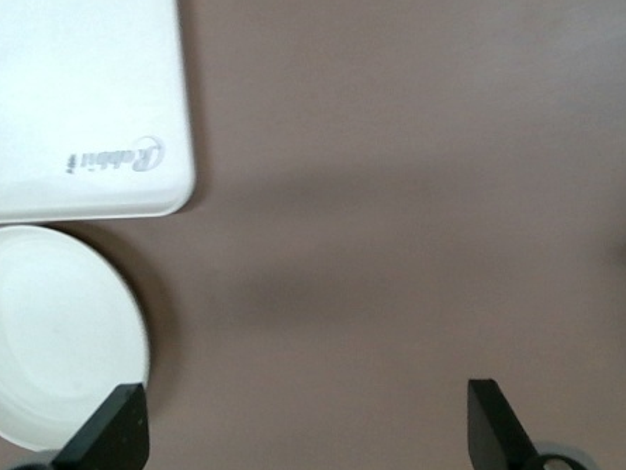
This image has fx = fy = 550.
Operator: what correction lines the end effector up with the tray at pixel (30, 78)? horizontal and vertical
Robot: The alignment correction needed for the tray in the end effector's frame is 23.7 centimeters left and 11.9 centimeters up.
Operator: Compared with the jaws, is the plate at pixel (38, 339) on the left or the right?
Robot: The plate is positioned to the gripper's left.
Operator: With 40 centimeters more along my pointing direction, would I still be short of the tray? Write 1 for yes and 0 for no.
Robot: 0
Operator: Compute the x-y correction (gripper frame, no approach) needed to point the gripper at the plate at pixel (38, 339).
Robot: To line the gripper up with the plate at pixel (38, 339) in its own frame, it should move 25.5 centimeters left and 10.5 centimeters down.
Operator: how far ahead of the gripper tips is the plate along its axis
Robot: Counting only the direction the gripper points, the plate is ahead of the jaw tips by 30.3 centimeters.
